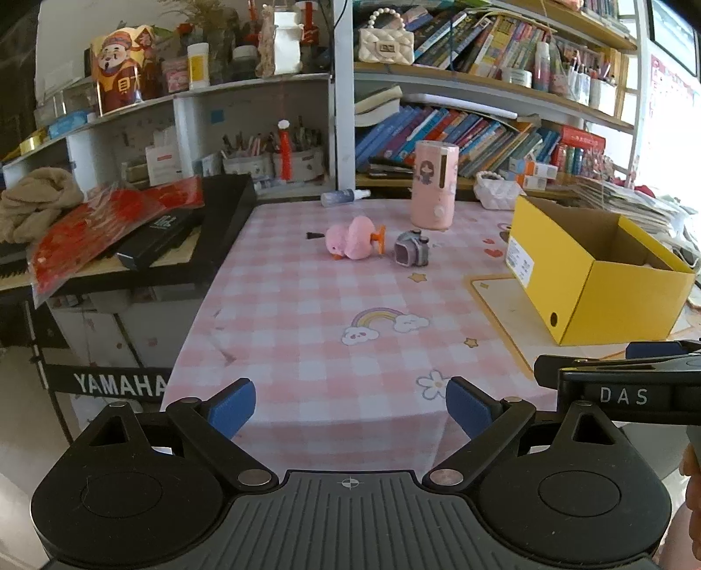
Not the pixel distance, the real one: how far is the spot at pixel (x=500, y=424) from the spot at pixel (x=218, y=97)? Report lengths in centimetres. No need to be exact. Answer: About 113 cm, straight-line.
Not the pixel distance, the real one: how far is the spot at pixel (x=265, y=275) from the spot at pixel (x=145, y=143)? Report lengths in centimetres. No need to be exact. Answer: About 87 cm, straight-line.
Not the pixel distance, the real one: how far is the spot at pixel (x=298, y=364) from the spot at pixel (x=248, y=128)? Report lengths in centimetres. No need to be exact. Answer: About 88 cm, straight-line.
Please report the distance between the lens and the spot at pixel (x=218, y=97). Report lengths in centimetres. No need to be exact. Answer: The depth is 84 cm.
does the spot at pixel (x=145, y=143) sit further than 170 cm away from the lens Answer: no
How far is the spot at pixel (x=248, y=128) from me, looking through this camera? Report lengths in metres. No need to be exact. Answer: About 0.90 m.
